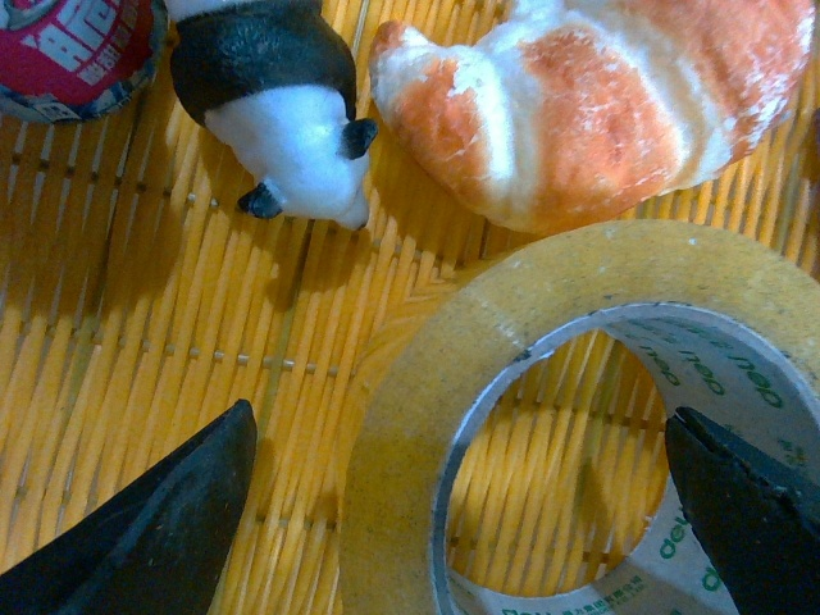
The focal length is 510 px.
Looking from the camera, where would a wedge on the red can seen at (71, 53) stop it from drifting sideways into the tape seen at (411, 422), left or right? -> right
To correct an aim that landed on the tape seen at (411, 422) when the red can seen at (71, 53) was the target, which way in the image should it move, right or left? -> left
